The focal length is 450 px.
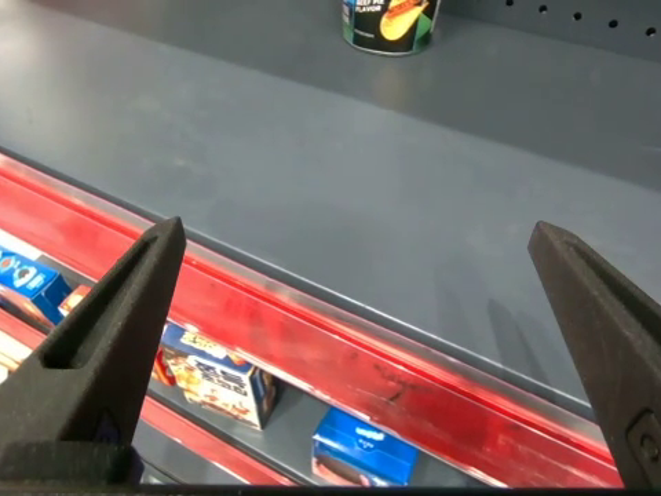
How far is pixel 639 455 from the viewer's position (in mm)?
80

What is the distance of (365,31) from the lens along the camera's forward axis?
1.124 ft

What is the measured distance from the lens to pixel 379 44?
34.9 centimetres

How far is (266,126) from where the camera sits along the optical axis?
0.288 m

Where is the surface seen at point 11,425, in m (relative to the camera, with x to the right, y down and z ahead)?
(-0.046, 0.026, 0.064)

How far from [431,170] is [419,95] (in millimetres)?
74

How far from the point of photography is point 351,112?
0.976ft

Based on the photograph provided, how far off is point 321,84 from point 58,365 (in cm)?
27.5

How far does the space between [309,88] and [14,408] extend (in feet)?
0.921

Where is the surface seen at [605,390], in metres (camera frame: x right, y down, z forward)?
(0.055, 0.029, 0.090)

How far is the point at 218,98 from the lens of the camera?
1.001ft

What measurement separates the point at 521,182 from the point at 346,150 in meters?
0.103

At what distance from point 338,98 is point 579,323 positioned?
0.242 meters

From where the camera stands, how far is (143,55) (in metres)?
0.338

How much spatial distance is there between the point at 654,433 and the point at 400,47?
0.334 metres

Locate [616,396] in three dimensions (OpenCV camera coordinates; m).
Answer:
(0.055, 0.029, 0.086)

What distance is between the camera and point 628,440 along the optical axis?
0.083 meters

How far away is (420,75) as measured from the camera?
0.324 m
